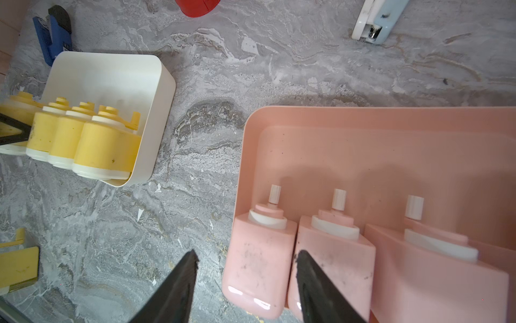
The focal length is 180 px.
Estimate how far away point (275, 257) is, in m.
0.14
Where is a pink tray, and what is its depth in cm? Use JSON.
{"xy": [363, 126], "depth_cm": 20.0}
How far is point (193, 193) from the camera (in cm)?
26.0
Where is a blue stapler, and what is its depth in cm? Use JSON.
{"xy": [53, 36], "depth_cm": 38.5}
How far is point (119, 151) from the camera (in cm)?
23.5
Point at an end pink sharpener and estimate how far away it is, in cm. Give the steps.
Pixel: (259, 266)
Opposite edges: (229, 245), (292, 255)
Apparent span = sqrt((292 - 229)^2 + (255 - 245)^2) = 64 px
True span ≈ 5.2 cm
Depth = focal length * true span / apparent span = 180 * 5.2 / 64 = 14.6 cm
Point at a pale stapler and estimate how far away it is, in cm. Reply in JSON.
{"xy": [377, 22], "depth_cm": 19.4}
